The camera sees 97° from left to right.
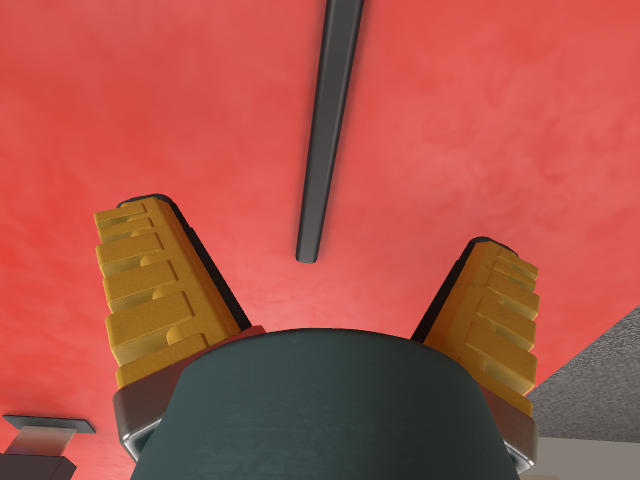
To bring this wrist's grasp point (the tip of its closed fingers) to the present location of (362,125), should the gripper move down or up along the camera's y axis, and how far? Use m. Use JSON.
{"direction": "up", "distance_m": 0.087}

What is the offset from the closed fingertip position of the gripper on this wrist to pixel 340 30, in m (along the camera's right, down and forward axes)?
(0.011, -0.125, 0.048)

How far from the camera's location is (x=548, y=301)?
1.070 ft

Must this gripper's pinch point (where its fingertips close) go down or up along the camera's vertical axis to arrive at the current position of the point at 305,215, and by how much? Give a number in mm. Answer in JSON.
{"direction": "up", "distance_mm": 24}

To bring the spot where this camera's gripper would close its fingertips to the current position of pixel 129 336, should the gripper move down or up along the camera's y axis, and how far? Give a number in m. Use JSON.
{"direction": "down", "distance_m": 0.017}

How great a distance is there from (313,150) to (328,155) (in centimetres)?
1.2

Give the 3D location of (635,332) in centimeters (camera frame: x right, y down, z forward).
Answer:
(179.8, 52.7, 161.8)

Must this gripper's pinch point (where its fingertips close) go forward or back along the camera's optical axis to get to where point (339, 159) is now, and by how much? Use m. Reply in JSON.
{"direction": "forward", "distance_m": 0.107}

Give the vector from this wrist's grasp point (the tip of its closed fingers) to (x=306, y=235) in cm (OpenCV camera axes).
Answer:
(-1.4, -0.7, 13.7)

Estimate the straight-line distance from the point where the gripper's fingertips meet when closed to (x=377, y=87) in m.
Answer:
0.137

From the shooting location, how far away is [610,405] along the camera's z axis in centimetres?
217.6

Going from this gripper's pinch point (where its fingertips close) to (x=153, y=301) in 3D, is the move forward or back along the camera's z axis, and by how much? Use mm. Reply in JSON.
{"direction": "back", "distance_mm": 54}

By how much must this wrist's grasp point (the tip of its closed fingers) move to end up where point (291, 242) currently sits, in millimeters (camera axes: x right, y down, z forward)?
(-29, 0, 157)

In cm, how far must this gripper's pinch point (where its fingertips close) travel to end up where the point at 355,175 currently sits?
13.1

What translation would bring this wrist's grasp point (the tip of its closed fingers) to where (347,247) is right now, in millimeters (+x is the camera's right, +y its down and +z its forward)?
(26, 5, 161)

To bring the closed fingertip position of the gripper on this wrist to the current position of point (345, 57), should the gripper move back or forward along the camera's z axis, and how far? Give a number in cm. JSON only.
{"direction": "forward", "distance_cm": 5.6}

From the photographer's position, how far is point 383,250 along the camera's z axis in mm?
281

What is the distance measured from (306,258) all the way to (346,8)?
0.615 ft

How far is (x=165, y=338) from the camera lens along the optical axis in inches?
2.43
